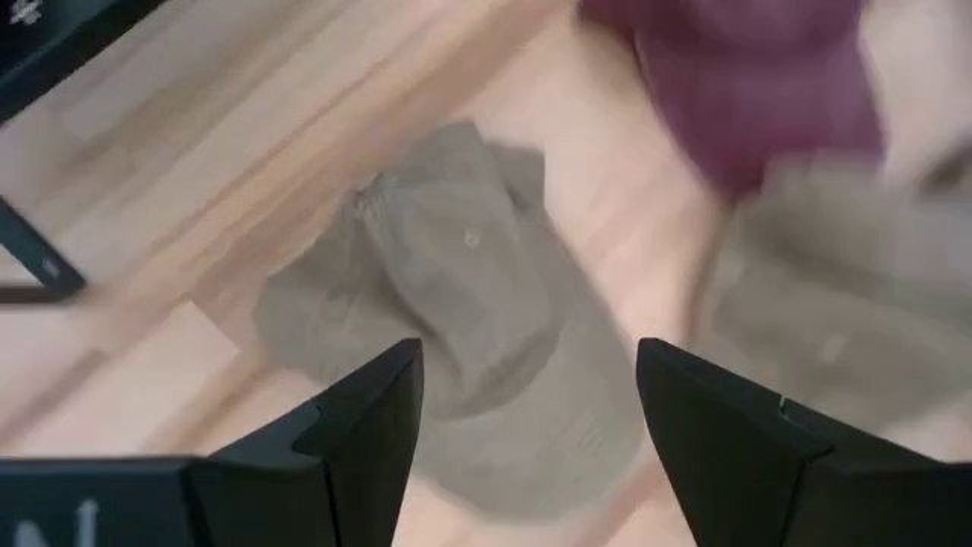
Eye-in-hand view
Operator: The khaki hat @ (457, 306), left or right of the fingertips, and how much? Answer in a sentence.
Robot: The left-right offset of the khaki hat @ (457, 306) with respect to the end effector is 2.6 centimetres to the left.
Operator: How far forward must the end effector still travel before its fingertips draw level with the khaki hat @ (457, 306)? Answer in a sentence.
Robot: The axial distance from the jaws to the khaki hat @ (457, 306) is 12.3 centimetres.
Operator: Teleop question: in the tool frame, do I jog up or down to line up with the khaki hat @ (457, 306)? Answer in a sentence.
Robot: For pointing at the khaki hat @ (457, 306), the required vertical shift in the end effector's frame is down.
